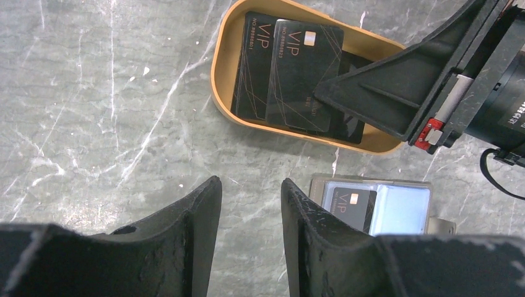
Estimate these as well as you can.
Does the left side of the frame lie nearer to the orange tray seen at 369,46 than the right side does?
no
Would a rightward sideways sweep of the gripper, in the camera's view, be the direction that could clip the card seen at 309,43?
yes
